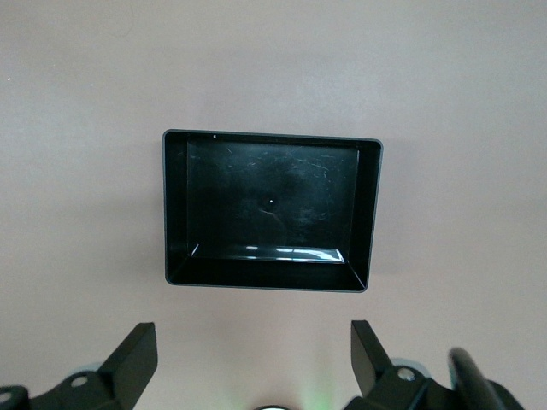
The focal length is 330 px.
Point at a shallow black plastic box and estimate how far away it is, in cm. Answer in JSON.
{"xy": [268, 209], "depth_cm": 59.8}
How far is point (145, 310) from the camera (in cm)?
63.7
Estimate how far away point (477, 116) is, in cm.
56.3
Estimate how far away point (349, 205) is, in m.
0.60
